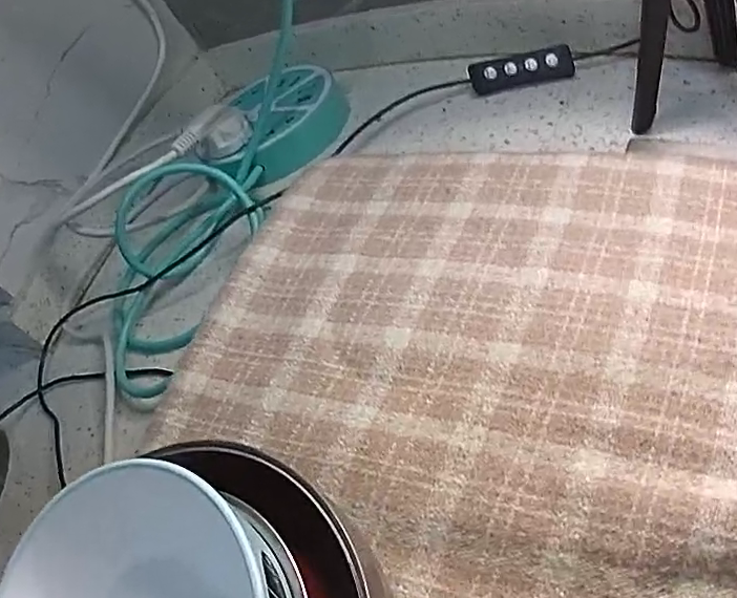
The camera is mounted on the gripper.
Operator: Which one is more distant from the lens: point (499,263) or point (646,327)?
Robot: point (499,263)
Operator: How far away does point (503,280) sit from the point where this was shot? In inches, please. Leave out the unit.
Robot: 10.9
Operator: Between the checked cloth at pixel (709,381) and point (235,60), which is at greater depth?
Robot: point (235,60)
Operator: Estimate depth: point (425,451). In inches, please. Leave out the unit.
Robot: 9.4
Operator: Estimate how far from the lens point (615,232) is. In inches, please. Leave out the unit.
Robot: 10.7
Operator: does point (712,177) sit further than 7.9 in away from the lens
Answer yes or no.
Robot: yes
